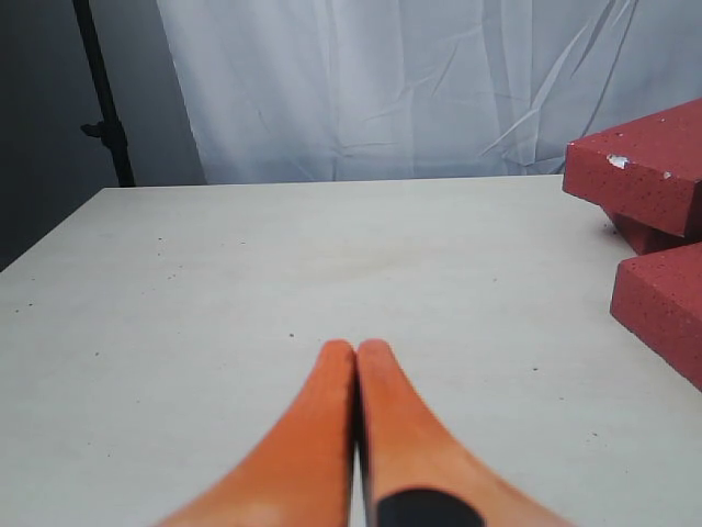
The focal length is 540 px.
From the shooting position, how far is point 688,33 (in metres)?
0.607

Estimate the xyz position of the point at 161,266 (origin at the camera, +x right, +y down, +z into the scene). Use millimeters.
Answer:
(-188, 27, 543)

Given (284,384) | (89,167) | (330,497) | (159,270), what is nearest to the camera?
(330,497)

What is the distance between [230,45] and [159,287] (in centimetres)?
31.5

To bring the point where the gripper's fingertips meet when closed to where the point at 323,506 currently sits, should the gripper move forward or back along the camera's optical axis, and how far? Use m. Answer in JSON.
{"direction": "back", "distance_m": 0.059}

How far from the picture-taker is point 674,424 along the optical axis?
0.332m

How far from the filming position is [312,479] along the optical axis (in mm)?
68

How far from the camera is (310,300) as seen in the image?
0.472 meters

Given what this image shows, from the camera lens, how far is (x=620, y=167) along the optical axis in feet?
1.457

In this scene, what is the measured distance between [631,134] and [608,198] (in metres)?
0.074

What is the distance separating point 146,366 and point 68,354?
71mm

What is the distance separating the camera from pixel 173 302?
48.5cm

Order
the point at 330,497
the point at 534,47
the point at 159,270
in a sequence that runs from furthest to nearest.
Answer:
the point at 534,47 → the point at 159,270 → the point at 330,497

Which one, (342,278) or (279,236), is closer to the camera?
(342,278)

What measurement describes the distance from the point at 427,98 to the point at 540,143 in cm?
15.4

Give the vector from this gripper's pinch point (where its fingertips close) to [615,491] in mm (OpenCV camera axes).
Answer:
(143, 105, 177)

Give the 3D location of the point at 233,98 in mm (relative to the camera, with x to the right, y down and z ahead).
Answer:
(-147, -178, 686)

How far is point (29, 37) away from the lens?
70.5cm

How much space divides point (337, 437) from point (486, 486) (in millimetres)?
22

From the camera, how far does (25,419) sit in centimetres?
37.3

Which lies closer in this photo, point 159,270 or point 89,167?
point 159,270

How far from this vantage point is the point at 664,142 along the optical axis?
46.4 centimetres

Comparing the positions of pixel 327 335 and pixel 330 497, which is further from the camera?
pixel 327 335

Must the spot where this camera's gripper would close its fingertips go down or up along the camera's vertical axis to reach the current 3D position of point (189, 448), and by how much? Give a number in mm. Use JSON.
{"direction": "down", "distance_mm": 100}

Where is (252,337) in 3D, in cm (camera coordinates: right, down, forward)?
(-7.7, 7.9, 43.3)

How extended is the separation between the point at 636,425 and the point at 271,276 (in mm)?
317

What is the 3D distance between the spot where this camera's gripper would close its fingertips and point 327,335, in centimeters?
31.3
